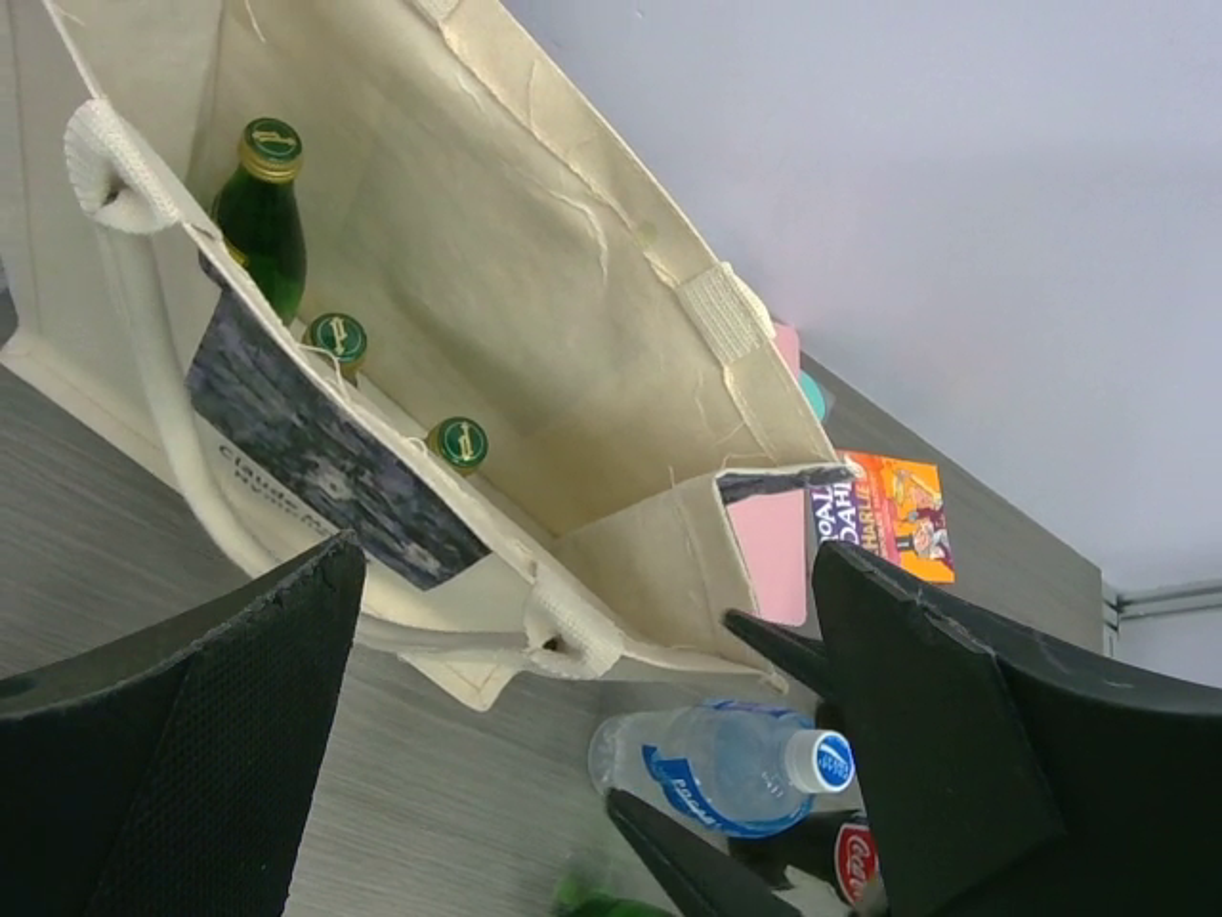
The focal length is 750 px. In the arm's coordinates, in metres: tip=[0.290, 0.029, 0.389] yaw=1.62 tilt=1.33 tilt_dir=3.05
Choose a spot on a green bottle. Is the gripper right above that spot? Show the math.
Green bottle: at (256, 218)
Where the gripper would land: (293, 713)
Offset right in the image ≈ -0.076 m
Offset up in the image ≈ 0.227 m
Image right, in the arm's axes = (cos(yaw), sin(yaw)) = (cos(1.62), sin(1.62)) = (-0.049, 0.999)
Image up, in the arm's axes = (-sin(yaw), cos(yaw)) = (-0.999, -0.049)
Move = offset right · image right + offset up · image up = -0.076 · (-0.049, 0.999) + 0.227 · (-0.999, -0.049) = (-0.223, -0.087) m
New position = tip + move = (0.290, 0.029) + (-0.223, -0.087) = (0.067, -0.058) m
Distance to move = √((-0.223)² + (-0.087)²) = 0.239 m
Lined up (within 0.02 m)? 0.239 ≥ 0.02, so no
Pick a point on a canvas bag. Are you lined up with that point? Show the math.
Canvas bag: at (531, 287)
Where the gripper would land: (293, 713)
Offset right in the image ≈ 0.055 m
Offset up in the image ≈ 0.196 m
Image right, in the arm's axes = (cos(yaw), sin(yaw)) = (cos(1.62), sin(1.62)) = (-0.049, 0.999)
Image up, in the arm's axes = (-sin(yaw), cos(yaw)) = (-0.999, -0.049)
Move = offset right · image right + offset up · image up = 0.055 · (-0.049, 0.999) + 0.196 · (-0.999, -0.049) = (-0.198, 0.045) m
New position = tip + move = (0.290, 0.029) + (-0.198, 0.045) = (0.092, 0.074) m
Distance to move = √((-0.198)² + 0.045²) = 0.203 m
Lined up (within 0.02 m)? 0.203 ≥ 0.02, so no
